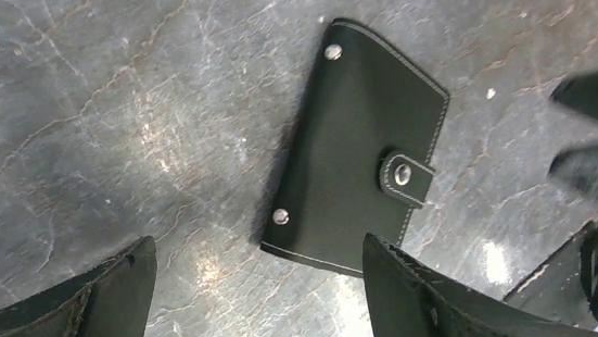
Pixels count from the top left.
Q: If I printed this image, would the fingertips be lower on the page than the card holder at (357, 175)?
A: Yes.
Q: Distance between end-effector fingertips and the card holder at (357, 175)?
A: Around 2.7 in, I'd say.
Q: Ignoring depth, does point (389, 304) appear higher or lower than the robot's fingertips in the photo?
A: Point (389, 304) is lower in the photo.
